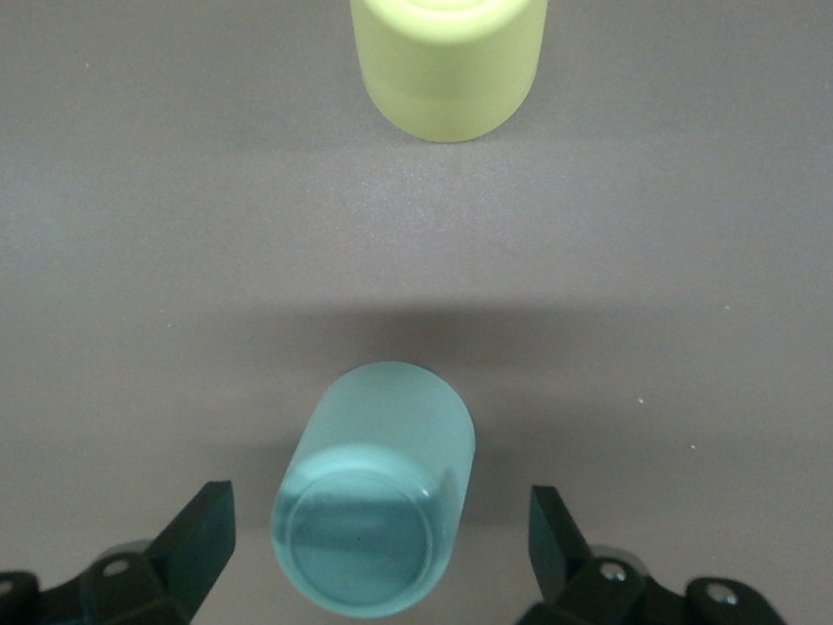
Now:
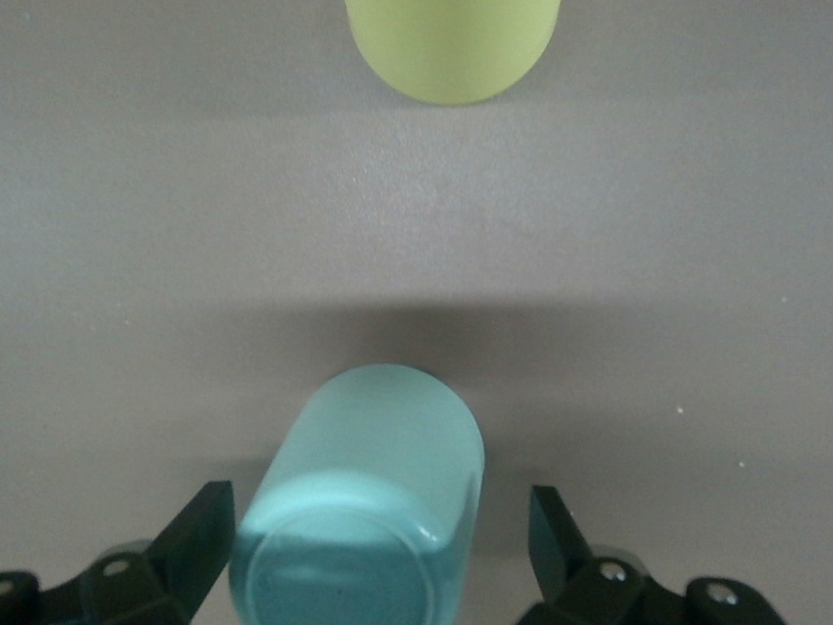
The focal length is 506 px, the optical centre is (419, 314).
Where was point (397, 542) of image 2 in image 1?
[405, 499]
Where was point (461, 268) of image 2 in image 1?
[455, 280]
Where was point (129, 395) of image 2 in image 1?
[170, 388]
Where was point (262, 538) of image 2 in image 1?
[298, 497]
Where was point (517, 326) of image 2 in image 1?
[503, 329]
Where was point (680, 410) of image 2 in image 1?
[641, 401]
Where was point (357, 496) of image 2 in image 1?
[373, 463]
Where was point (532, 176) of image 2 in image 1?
[516, 202]
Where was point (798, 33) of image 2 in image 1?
[737, 85]
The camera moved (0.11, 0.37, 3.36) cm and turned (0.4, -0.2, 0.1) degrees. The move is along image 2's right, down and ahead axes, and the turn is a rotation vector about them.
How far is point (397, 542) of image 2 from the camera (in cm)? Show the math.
Same point in image 1: (405, 499)
Lens distortion: small
With the camera's turn undone = (405, 499) rotated by (-0.4, 0.2, -0.1) degrees = (407, 503)
Parallax in y = 503 - 542 = -39 px
Pixels from centre = 503 - 314 = 189 px
Depth = (focal length × move down - pixels from centre × move ahead) / parallax = (506 × 0.37 - 189 × 3.36) / (-39) = (187.22 - 635.04) / (-39) = -447.82 / (-39) = 11.5 cm
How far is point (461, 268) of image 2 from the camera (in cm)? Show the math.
Same point in image 1: (455, 280)
Lens distortion: small
With the camera's turn undone = (455, 280) rotated by (-0.4, 0.2, -0.1) degrees = (457, 283)
Parallax in y = 283 - 268 = 15 px
Pixels from centre = 283 - 314 = -31 px
Depth = (focal length × move down - pixels from centre × move ahead) / parallax = (506 × 0.37 - (-31) × 3.36) / 15 = (187.22 - (-104.16)) / 15 = 291.38 / 15 = 19.4 cm
